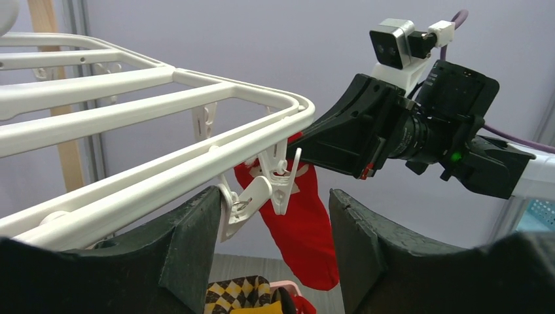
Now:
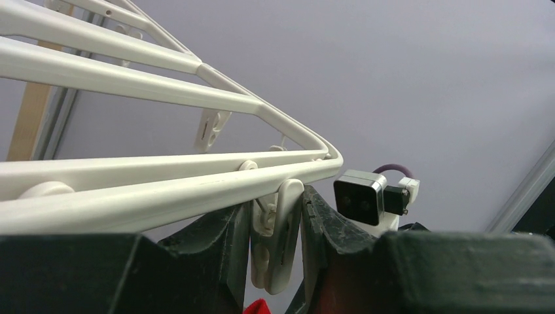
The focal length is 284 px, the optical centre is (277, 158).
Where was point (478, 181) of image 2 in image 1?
[522, 54]
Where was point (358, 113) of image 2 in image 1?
[356, 37]
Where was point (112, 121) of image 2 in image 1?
[137, 141]
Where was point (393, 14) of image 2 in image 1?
out of view
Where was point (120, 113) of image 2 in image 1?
[140, 132]
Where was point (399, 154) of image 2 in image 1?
hidden
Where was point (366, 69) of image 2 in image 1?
out of view
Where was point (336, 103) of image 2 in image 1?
[329, 36]
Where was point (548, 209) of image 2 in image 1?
out of view
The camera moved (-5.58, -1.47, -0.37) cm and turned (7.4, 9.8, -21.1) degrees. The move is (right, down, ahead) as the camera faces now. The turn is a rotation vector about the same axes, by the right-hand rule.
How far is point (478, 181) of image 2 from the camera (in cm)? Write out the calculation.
In image 1: (522, 54)
Lens distortion: small
Corrected for the turn = (522, 54) rotated by (-7.4, -9.8, 21.1) degrees = (456, 176)
Shift in x = 456 - 478 = -22 px
Pixels from centre = 456 - 277 = 179 px
Depth = (focal length * move right - pixels from centre * move ahead) / shift = (284 * (-5.58) - 179 * (-0.37)) / (-22) = (-1584.72 - (-66.23)) / (-22) = -1518.49 / (-22) = 69.0 cm
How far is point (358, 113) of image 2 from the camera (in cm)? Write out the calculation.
In image 1: (356, 37)
Lens distortion: small
Corrected for the turn = (356, 37) rotated by (-7.4, -9.8, 21.1) degrees = (333, 106)
Shift in x = 333 - 358 = -25 px
Pixels from centre = 333 - 277 = 56 px
Depth = (focal length * move right - pixels from centre * move ahead) / shift = (284 * (-5.58) - 56 * (-0.37)) / (-25) = (-1584.72 - (-20.72)) / (-25) = -1564 / (-25) = 62.6 cm
